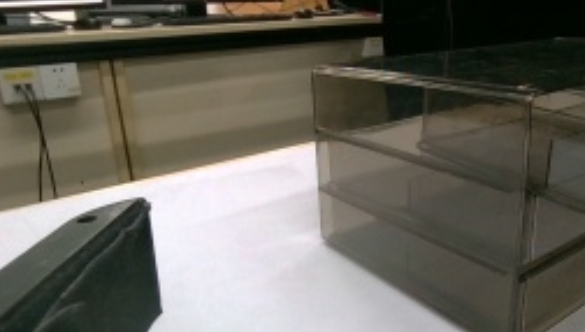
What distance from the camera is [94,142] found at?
112.4 centimetres

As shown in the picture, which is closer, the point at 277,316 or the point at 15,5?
the point at 277,316

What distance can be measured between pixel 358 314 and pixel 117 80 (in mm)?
997

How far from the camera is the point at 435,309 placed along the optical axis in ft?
0.76

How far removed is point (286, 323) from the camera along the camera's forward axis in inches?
9.17

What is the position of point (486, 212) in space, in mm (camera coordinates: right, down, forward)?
(77, 18, 193)

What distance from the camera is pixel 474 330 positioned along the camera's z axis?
21.0 cm

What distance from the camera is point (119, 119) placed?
113.6 cm

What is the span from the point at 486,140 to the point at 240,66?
43.06 inches

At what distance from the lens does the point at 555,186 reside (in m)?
0.18

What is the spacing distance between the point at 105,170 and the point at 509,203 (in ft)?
3.56

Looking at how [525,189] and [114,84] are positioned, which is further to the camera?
[114,84]

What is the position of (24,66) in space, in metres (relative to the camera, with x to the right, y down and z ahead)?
(-0.507, -0.190, 1.029)

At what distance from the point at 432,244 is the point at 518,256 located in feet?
0.15

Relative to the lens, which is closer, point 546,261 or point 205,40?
point 546,261

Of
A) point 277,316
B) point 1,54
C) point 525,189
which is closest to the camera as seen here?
point 525,189

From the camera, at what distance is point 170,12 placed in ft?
4.03

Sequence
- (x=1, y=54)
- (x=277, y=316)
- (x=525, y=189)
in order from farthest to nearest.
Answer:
(x=1, y=54) > (x=277, y=316) > (x=525, y=189)

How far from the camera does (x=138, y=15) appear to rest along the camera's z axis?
1.19 meters

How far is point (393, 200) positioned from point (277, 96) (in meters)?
1.08

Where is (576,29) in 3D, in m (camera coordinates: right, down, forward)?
(0.619, -0.300, 1.039)

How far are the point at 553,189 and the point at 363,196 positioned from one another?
0.335 ft

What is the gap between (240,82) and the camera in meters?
1.25
